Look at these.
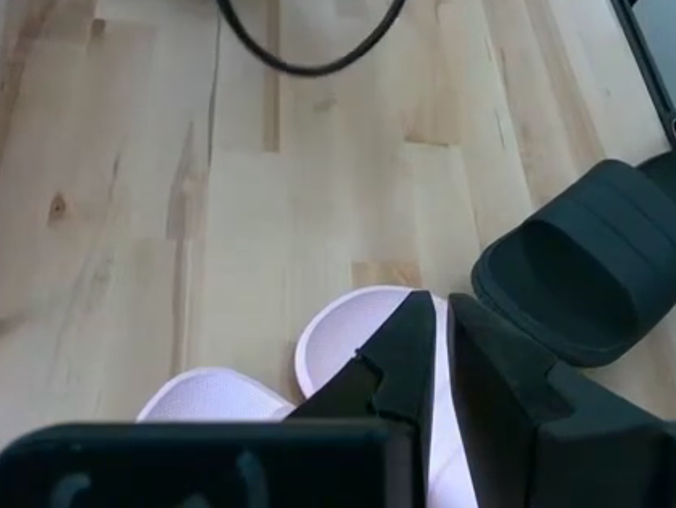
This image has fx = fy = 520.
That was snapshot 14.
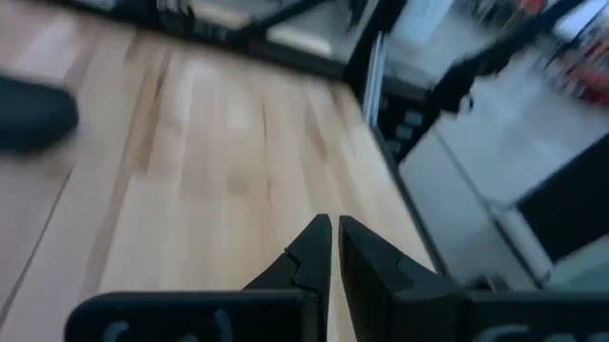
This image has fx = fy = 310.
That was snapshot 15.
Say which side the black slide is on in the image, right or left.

Left.

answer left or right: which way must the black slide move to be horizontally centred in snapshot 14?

Left.

